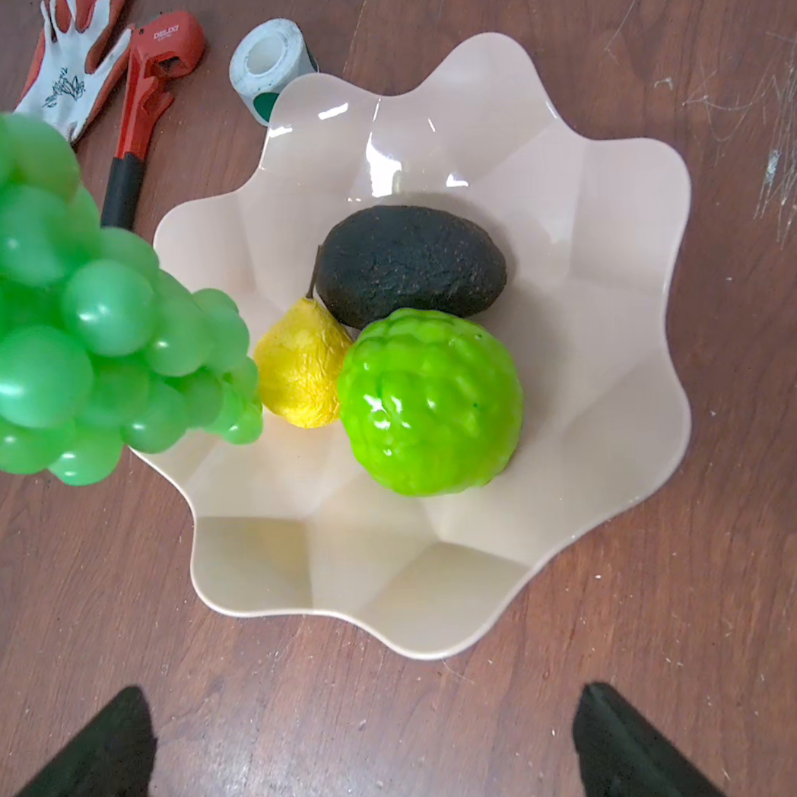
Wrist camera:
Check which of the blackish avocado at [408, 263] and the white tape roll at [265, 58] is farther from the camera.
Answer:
Farther: the white tape roll
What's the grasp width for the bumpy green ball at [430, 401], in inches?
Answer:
About 2.9 inches across.
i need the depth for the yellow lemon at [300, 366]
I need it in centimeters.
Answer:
23.5 centimeters from the camera.
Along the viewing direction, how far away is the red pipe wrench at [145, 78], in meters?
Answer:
It's 0.387 meters away.
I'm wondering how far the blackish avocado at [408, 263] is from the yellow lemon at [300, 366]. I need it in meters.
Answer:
My estimate is 0.065 meters.
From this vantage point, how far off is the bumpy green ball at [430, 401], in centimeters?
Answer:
Depth: 18.6 centimeters.
